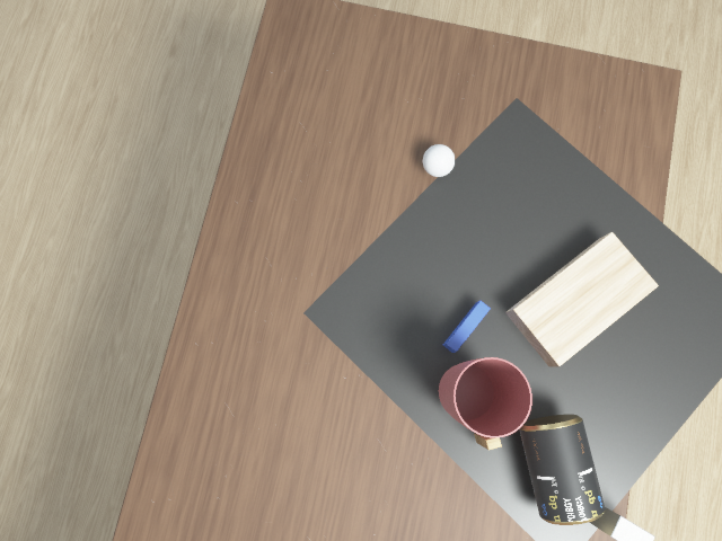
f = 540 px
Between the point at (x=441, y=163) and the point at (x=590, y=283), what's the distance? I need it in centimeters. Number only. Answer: 24.2
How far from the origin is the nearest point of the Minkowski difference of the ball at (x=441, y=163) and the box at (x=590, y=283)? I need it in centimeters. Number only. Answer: 19.2
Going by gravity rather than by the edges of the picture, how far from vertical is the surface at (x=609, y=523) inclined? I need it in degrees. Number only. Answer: 1
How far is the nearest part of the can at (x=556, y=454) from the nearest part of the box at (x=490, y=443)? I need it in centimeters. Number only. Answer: 3.3
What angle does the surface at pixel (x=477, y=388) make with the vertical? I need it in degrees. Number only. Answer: 90
